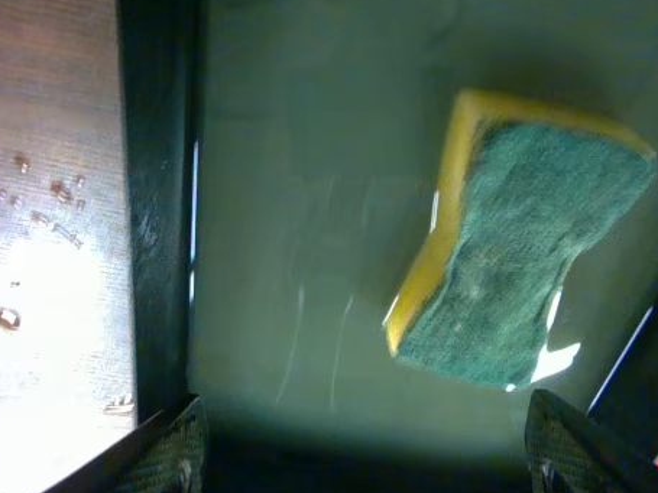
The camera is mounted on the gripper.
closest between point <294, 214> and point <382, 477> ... Point <294, 214>.
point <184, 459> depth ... 8.6 cm.
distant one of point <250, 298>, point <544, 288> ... Point <250, 298>.
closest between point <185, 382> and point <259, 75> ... Point <259, 75>.
